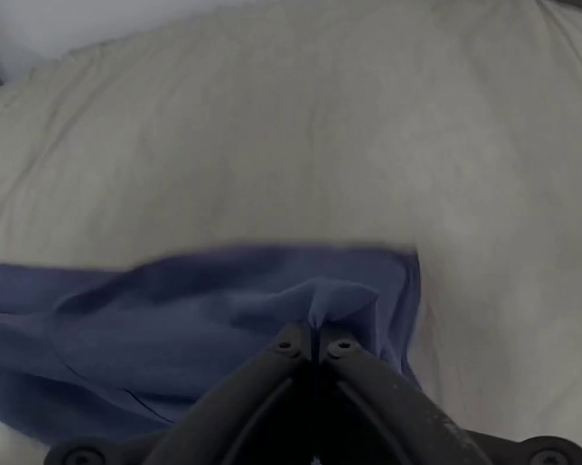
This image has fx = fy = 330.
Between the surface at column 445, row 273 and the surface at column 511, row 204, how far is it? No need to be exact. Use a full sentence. The distance from the surface at column 511, row 204 to the surface at column 445, row 273 is 9 centimetres.
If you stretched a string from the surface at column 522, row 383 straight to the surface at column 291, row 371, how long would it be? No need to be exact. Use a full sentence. The surface at column 291, row 371 lies at a distance from the surface at column 522, row 383 of about 17 centimetres.
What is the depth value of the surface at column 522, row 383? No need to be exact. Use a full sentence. The distance from the camera to the surface at column 522, row 383 is 16 centimetres.
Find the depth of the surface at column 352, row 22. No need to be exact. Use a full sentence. The distance between the camera and the surface at column 352, row 22 comes out to 51 centimetres.
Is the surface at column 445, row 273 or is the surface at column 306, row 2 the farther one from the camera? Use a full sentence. Comparing how far the surface at column 445, row 273 and the surface at column 306, row 2 are from the camera, the farther is the surface at column 306, row 2.
